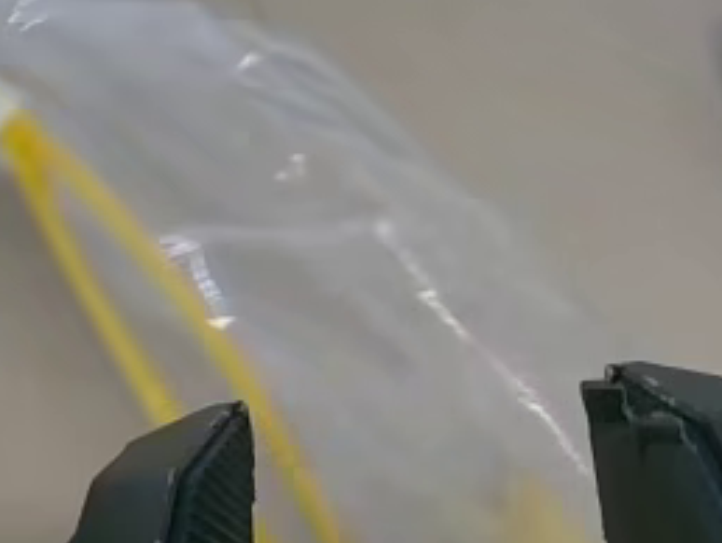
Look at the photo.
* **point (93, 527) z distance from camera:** 7.3 centimetres.
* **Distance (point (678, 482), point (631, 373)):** 1.7 centimetres.
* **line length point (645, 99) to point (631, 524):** 34.4 centimetres.
